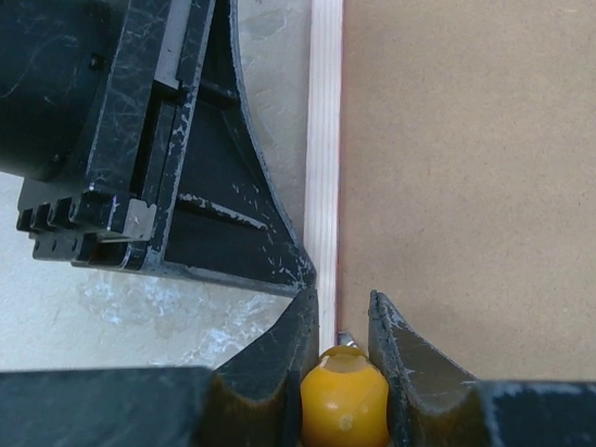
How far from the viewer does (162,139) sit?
138 millimetres

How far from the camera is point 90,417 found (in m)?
0.034

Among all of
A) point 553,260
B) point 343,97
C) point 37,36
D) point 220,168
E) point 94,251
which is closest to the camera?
point 37,36

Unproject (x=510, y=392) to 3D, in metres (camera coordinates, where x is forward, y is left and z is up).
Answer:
(0.032, -0.015, -0.012)

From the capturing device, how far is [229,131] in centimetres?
16.9

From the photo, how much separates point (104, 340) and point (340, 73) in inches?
6.53

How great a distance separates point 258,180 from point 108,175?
0.066 meters

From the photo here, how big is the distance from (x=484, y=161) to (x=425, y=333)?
0.263 feet

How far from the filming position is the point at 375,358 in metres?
0.089

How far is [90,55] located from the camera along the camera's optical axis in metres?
0.126

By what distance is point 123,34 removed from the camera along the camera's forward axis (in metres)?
0.122

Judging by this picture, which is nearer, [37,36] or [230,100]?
[37,36]

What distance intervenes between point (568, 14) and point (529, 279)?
0.405ft

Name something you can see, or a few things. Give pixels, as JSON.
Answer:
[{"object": "yellow-handled screwdriver", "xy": [345, 407]}]

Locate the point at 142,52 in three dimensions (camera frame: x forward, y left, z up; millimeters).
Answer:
(125, 39, 44)

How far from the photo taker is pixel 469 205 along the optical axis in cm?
20.0

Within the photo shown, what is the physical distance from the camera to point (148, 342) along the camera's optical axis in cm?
22.9

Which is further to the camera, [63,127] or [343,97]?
[343,97]
